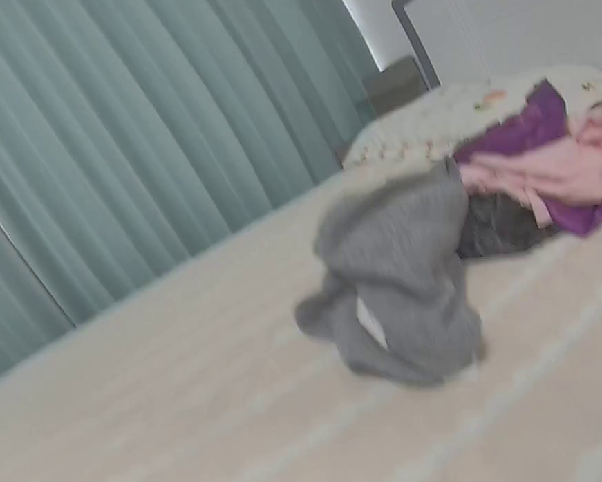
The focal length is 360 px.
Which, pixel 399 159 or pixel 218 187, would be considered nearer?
pixel 399 159

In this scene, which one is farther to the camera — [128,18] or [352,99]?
[352,99]

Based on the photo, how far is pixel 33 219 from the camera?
1.195 meters

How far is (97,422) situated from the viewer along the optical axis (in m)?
0.386

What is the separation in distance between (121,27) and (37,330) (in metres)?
1.319

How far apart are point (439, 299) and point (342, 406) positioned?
0.110m

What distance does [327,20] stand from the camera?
151.7 cm

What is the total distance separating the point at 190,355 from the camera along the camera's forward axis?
0.468 meters

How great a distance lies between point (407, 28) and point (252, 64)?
59.7 centimetres

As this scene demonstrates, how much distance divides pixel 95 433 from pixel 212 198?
3.797 feet

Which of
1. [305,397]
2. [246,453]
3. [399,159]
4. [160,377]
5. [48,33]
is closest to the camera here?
[246,453]

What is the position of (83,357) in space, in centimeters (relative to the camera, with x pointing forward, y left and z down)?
(70.8, 51.0, 26.2)

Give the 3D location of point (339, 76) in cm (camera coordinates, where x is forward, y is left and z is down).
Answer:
(157.6, -18.4, -71.5)

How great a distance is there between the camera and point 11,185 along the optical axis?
1.147m

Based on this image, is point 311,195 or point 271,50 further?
point 271,50

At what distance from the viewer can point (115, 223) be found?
131.6 cm

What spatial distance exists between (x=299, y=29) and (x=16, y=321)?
1.750 meters

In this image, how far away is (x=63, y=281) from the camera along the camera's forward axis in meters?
1.265

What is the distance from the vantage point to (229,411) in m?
0.312

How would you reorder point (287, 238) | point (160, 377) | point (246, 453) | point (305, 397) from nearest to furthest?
point (246, 453)
point (305, 397)
point (160, 377)
point (287, 238)

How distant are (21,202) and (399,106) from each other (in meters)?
1.547

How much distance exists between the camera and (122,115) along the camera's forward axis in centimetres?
127.3

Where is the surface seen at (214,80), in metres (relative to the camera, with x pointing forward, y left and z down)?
(1.377, 0.312, -0.644)
